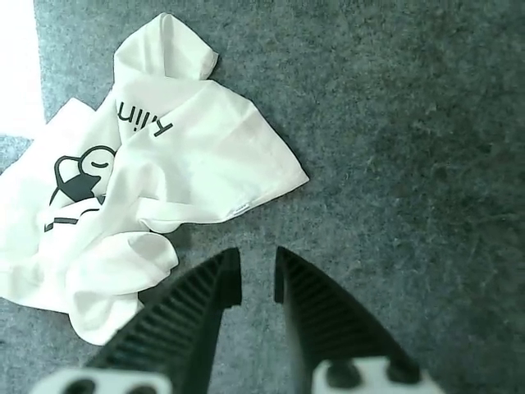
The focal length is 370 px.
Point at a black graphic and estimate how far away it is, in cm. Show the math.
Location: (79, 186)
Endpoints: (76, 157), (88, 197)
Size in the image = sqrt((88 - 76)^2 + (197 - 157)^2) = 42 px
Actual size ≈ 3.0 cm
Depth = focal length * actual size / size in the image = 370 * 3.0 / 42 = 26.4 cm
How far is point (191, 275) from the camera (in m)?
0.116
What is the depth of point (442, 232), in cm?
25.4
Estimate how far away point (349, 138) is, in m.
0.252
